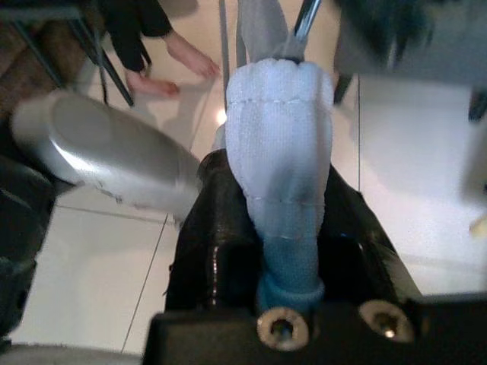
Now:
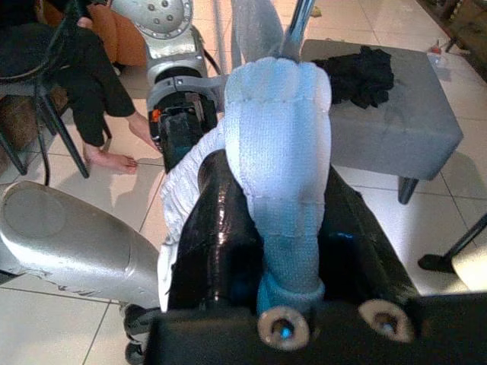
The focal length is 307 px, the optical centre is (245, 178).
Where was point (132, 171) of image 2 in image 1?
[174, 97]
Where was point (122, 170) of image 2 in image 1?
[165, 96]
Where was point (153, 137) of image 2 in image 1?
moved
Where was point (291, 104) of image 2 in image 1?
moved
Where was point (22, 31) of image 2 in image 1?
out of view
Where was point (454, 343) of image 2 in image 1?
on the gripper
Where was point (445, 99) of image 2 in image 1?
out of view
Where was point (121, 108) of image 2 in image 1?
[158, 27]
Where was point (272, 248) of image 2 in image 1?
moved
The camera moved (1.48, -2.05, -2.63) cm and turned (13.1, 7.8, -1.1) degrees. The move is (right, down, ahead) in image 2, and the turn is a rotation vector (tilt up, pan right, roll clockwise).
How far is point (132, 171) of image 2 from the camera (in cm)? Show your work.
Match in image 1: (174, 97)
Lens distortion: small
With the camera's turn undone = (174, 97) rotated by (-13.1, -7.8, 1.1) degrees = (132, 166)
Disparity in y = 166 - 171 = -5 px, too small to triangulate
Depth by eye ≈ 114.2 cm
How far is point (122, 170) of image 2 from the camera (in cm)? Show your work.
Match in image 1: (165, 96)
Lens distortion: small
With the camera's turn undone = (165, 96) rotated by (-13.1, -7.8, 1.1) degrees = (123, 164)
Disparity in y = 164 - 170 = -6 px, too small to triangulate
Depth by eye ≈ 113.3 cm
